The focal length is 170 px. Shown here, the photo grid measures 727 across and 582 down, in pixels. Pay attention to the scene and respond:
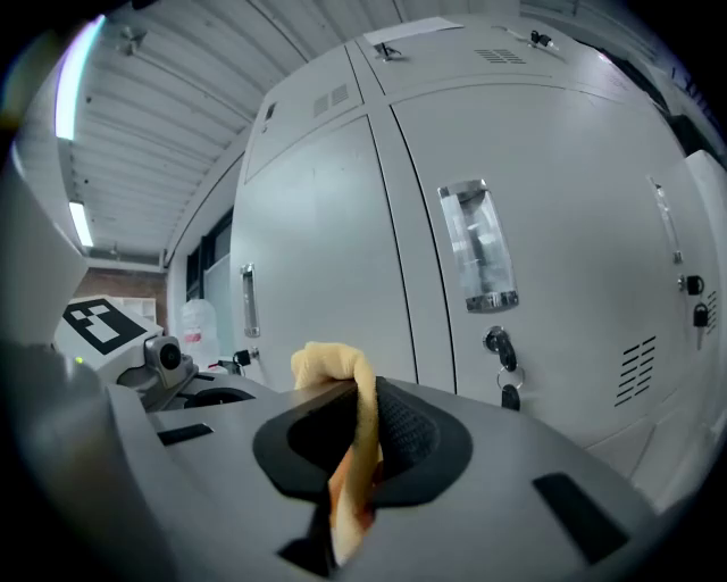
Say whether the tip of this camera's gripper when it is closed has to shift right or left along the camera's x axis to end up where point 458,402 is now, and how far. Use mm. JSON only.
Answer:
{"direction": "right", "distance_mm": 50}

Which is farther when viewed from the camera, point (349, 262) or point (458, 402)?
point (349, 262)

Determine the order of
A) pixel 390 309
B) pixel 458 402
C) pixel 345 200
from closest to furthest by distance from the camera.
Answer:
pixel 458 402 < pixel 390 309 < pixel 345 200

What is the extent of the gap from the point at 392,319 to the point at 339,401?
7.9cm

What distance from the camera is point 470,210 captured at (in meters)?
0.117

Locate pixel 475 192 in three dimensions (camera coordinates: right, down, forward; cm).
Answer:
(8.9, -8.1, 11.4)

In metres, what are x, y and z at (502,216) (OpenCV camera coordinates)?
(0.106, -0.059, 0.106)

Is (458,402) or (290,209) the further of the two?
(290,209)

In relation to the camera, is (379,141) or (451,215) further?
(379,141)

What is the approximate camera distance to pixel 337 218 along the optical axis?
16.6 cm

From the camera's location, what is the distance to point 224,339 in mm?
1816

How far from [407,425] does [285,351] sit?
0.572 feet

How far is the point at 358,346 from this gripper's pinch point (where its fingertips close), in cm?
4.7

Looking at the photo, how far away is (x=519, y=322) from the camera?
10.1 centimetres

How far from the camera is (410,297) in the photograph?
136 mm

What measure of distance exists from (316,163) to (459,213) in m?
0.181

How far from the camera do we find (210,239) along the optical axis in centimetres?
218.4

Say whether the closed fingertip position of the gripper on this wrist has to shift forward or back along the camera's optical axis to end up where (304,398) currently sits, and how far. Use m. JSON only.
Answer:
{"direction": "back", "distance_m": 0.032}

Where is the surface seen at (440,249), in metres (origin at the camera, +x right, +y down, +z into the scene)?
(0.058, -0.034, 0.127)

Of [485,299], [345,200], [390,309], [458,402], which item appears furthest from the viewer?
[345,200]

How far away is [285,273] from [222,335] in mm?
2523

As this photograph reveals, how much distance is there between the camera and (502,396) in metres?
0.101

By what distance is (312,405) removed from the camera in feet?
0.220

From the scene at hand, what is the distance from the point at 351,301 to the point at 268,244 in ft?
0.492

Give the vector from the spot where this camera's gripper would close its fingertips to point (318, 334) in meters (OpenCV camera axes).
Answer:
(-0.042, -0.009, 0.066)

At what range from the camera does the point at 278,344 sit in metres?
0.199

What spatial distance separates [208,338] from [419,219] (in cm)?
159.3
